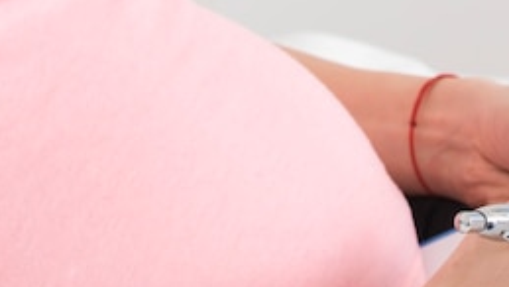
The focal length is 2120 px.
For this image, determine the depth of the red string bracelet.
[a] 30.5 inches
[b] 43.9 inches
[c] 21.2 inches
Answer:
[b] 43.9 inches
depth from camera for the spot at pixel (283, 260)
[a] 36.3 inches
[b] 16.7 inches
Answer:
[a] 36.3 inches
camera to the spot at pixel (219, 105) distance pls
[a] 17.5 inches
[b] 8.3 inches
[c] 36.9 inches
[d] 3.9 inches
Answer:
[c] 36.9 inches
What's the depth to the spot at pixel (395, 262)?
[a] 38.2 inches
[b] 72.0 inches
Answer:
[a] 38.2 inches
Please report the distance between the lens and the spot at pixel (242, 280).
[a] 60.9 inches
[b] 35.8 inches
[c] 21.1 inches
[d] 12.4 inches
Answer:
[b] 35.8 inches
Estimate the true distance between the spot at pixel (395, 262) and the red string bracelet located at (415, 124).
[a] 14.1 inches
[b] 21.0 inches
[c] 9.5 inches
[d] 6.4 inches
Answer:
[d] 6.4 inches
